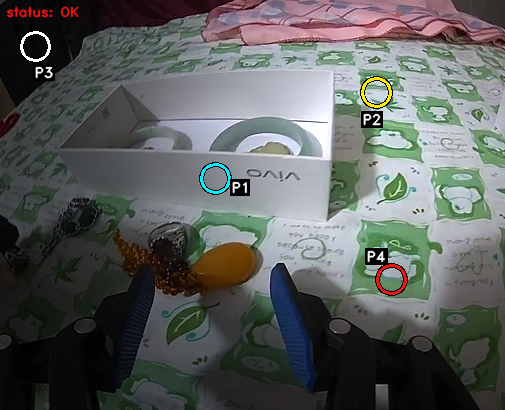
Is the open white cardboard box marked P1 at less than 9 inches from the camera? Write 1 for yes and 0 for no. 1
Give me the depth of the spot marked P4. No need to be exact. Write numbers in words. Five inches
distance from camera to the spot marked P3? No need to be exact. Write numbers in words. Twenty-five inches
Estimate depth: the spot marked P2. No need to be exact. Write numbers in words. Nine inches
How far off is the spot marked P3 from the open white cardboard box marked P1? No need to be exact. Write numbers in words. Thirty-nine inches
